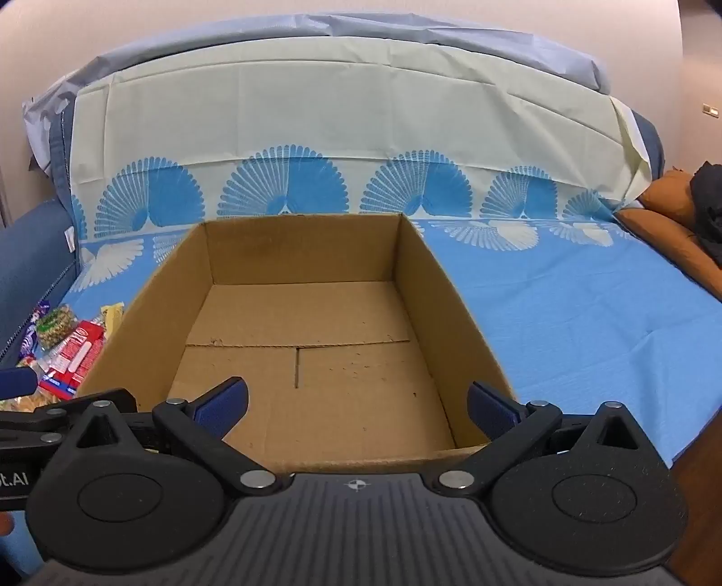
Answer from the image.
The depth at pixel (x=563, y=322) is 44.6 cm.
The depth at pixel (x=72, y=230) is 53.1 cm.
The depth at pixel (x=496, y=98) is 67.0 cm.
The depth at pixel (x=79, y=291) is 50.7 cm.
The depth at pixel (x=194, y=394) is 30.8 cm.
The depth at pixel (x=341, y=218) is 43.0 cm.
